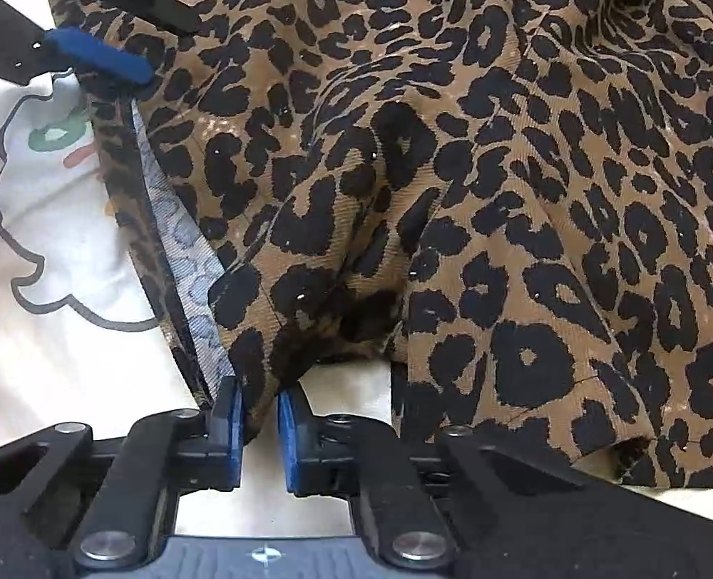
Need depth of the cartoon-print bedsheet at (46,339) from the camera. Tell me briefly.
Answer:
Roughly 192 millimetres from the viewpoint.
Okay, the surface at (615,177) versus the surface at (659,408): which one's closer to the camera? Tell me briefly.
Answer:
Closer: the surface at (659,408)
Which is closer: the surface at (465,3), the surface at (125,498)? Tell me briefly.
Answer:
The surface at (125,498), by the look of it.
